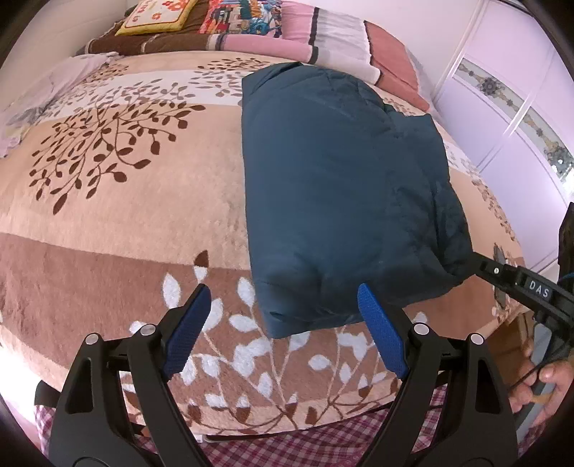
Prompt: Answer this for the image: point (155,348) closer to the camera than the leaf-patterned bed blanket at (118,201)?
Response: yes

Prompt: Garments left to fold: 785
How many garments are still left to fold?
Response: There are 785 garments left to fold.

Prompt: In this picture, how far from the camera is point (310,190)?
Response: 6.2 in

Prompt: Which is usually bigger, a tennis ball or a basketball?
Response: a basketball

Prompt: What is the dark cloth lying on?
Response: the leaf-patterned bed cover

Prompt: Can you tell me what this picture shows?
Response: A dark piece of cloth lies spread out on a bed with a leaf-patterned cover, with black gripper fingers at the bottom and a hand holding a tool on the right.

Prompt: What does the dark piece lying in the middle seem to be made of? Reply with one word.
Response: Fabric

